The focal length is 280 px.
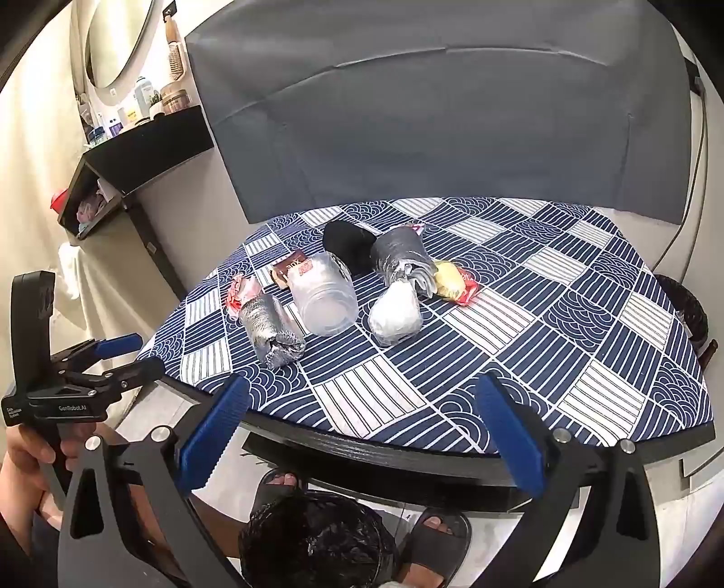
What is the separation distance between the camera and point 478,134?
40.2cm

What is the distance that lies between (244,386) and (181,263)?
3.684ft

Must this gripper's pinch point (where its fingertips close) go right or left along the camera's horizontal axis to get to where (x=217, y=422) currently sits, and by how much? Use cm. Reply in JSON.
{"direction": "left", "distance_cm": 5.2}

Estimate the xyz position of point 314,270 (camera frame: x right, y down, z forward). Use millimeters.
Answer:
(-47, -32, 290)

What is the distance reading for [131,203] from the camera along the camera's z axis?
0.776m

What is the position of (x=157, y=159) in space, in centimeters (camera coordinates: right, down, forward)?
(-45.4, -31.9, 44.1)

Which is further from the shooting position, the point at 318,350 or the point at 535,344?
the point at 318,350

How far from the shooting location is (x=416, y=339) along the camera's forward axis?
270 mm

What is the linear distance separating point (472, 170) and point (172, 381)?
0.602m

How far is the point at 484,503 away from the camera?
0.370 m

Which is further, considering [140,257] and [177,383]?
[140,257]

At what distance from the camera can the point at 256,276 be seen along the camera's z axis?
460 mm

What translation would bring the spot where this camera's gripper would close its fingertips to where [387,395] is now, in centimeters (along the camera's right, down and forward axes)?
(2.3, 4.3, 9.6)

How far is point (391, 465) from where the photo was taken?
0.588 ft

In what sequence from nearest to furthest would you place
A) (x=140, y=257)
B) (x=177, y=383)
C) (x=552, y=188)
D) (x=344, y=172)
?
(x=177, y=383)
(x=552, y=188)
(x=344, y=172)
(x=140, y=257)

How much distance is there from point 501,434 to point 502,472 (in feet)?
0.372

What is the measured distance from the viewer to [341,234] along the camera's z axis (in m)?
0.368

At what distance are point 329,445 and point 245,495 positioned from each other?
547 mm

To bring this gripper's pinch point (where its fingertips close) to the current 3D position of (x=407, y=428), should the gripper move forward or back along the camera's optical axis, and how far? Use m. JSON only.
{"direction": "forward", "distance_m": 0.062}

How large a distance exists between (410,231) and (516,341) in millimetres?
174

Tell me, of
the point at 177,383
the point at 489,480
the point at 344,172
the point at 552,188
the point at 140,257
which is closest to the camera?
the point at 489,480

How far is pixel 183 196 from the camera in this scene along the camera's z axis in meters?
0.732

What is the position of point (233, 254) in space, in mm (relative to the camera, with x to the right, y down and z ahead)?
(-276, -103, 565)

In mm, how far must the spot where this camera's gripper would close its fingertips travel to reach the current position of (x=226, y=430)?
67

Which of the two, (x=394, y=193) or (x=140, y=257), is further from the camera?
(x=140, y=257)

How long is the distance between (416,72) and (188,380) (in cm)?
58.8

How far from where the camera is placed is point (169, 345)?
356 mm
